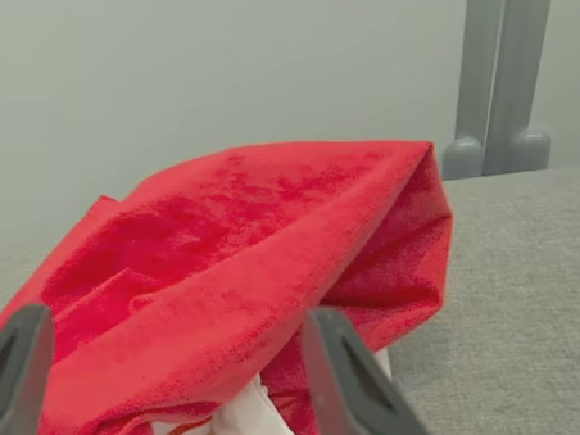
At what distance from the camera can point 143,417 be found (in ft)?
0.597

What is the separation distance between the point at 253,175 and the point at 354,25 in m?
0.438

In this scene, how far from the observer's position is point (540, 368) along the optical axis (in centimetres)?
27.4

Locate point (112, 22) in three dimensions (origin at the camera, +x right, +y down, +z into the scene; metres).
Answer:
(-0.178, -0.197, 0.633)

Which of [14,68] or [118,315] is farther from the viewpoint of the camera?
[14,68]

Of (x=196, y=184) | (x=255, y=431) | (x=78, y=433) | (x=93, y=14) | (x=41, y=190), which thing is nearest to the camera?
(x=78, y=433)

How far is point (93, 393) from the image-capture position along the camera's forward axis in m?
0.186

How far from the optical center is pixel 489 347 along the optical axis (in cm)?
28.6

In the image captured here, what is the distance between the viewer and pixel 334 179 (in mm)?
241

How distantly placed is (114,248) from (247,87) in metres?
0.449

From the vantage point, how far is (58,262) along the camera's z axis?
0.854 ft

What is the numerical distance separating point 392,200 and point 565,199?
0.201 m

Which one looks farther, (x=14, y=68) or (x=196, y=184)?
(x=14, y=68)

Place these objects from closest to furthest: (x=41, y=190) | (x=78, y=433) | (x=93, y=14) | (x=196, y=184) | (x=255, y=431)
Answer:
(x=78, y=433) < (x=255, y=431) < (x=196, y=184) < (x=93, y=14) < (x=41, y=190)

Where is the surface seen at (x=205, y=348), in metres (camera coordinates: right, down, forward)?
(-0.026, 0.041, 0.195)

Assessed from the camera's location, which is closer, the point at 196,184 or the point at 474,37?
the point at 196,184

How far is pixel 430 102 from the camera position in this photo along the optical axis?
2.309 feet

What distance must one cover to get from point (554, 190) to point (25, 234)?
0.601 metres

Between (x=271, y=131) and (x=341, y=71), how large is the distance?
0.309ft

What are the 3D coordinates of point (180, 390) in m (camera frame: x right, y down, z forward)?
(-0.033, 0.053, 0.186)

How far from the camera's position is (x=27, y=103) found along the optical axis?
0.673m

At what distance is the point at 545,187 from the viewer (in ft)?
1.360
